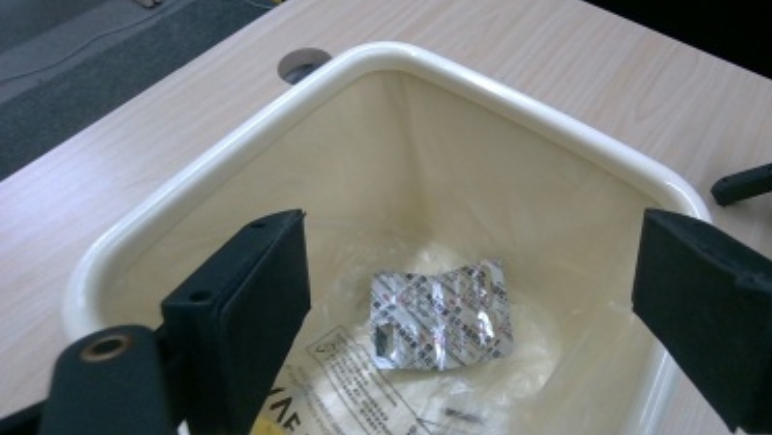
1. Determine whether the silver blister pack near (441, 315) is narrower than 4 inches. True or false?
True.
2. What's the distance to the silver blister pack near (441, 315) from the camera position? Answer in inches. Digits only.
10.1
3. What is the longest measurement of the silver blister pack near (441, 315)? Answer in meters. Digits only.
0.078
